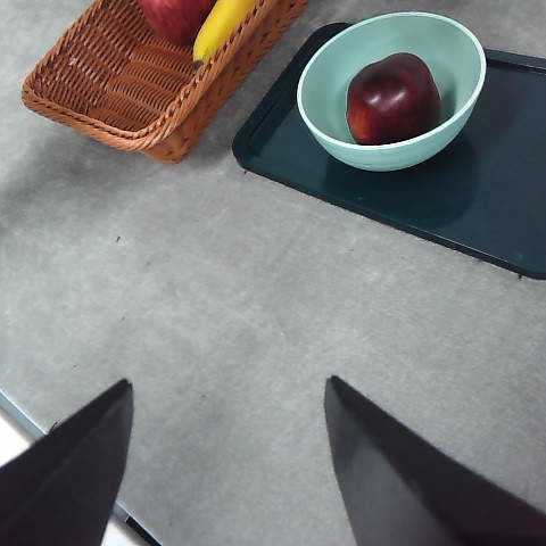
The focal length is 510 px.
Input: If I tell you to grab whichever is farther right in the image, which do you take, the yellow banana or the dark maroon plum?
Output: the dark maroon plum
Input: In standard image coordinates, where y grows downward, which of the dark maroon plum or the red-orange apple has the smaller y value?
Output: the red-orange apple
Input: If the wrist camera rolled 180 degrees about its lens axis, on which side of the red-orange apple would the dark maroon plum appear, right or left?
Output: left
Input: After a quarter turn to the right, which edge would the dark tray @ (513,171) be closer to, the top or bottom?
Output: bottom
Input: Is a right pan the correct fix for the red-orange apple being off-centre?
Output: no
